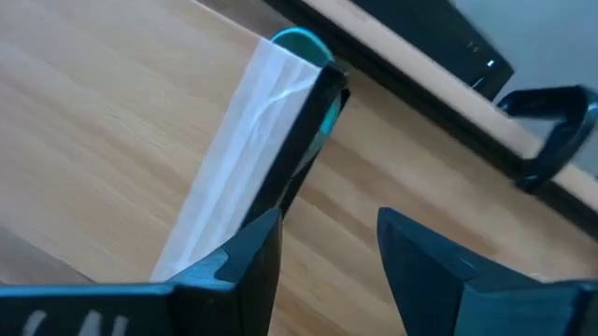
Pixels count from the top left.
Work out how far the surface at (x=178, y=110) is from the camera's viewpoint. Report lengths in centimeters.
About 18.8 centimeters.
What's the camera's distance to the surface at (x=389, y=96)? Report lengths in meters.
About 0.299 meters.
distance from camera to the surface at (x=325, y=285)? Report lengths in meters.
About 0.346 meters.
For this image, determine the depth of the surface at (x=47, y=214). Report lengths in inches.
About 8.4 inches.
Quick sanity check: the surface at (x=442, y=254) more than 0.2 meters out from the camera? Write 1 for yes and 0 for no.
0
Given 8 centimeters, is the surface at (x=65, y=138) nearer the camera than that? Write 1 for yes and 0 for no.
0
